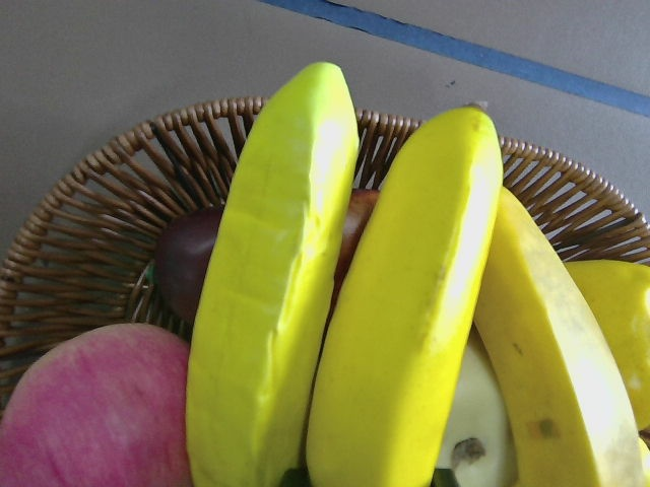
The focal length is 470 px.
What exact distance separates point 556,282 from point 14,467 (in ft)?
0.587

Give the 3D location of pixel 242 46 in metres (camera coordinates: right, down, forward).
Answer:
(-0.040, -0.093, 0.223)

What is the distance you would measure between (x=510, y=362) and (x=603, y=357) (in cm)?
2.8

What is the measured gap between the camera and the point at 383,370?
121mm

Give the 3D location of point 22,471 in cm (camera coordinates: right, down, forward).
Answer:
(-9.3, 7.0, 14.3)

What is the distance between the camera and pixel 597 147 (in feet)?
0.826

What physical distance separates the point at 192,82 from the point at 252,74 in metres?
0.028

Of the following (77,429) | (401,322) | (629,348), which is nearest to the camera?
(401,322)

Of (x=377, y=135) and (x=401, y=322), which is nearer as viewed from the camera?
(x=401, y=322)

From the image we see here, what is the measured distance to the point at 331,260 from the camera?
0.454ft

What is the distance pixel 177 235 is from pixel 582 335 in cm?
14.5

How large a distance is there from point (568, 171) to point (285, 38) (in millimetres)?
143

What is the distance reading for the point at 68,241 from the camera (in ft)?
0.613

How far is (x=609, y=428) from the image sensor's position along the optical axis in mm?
143

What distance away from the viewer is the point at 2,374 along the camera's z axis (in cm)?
18.2

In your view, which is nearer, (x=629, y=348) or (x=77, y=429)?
(x=77, y=429)

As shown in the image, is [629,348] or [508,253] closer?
[508,253]

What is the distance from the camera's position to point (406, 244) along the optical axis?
12.5cm

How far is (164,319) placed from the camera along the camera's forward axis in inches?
8.56

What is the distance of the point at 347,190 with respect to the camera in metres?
0.143

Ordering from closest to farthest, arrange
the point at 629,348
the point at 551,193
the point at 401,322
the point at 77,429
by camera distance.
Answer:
the point at 401,322 → the point at 77,429 → the point at 629,348 → the point at 551,193

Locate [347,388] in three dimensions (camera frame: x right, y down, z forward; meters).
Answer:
(0.006, 0.039, 0.125)

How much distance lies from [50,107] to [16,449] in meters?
0.148
